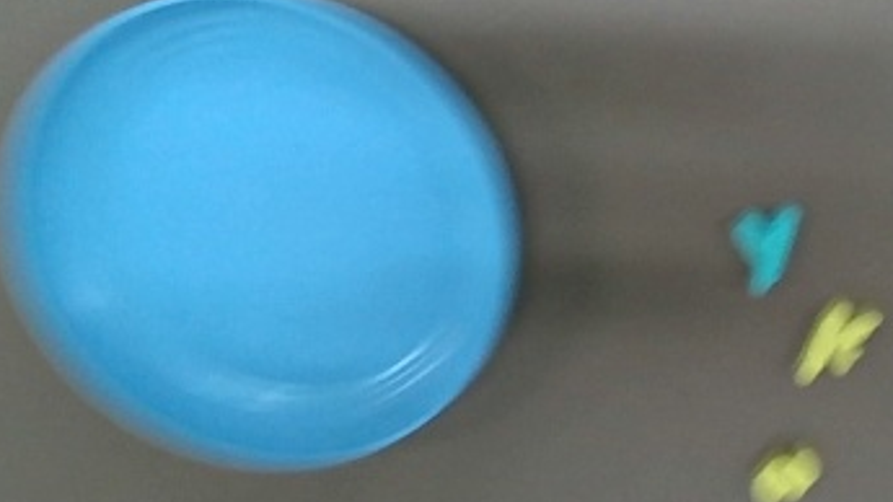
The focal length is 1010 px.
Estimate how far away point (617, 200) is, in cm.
41.0
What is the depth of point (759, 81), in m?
0.394
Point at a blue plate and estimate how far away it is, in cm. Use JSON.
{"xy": [257, 216], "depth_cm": 40.5}
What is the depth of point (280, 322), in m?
0.418
